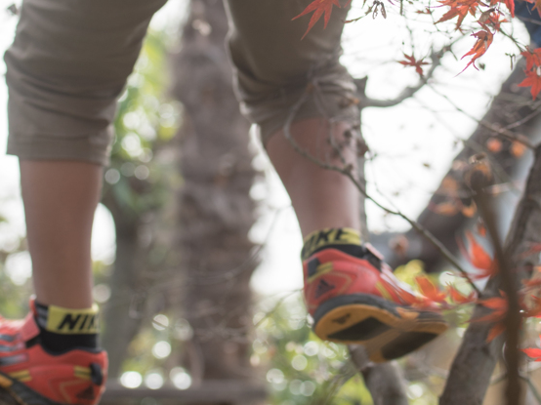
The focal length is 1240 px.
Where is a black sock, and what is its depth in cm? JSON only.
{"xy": [67, 328], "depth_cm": 163.6}
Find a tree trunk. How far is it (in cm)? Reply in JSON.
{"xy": [212, 192], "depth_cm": 411.9}
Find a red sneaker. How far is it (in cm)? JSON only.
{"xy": [32, 368], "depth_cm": 164.0}
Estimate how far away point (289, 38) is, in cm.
160.8
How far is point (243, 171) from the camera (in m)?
4.174
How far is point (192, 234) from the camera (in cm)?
405.3
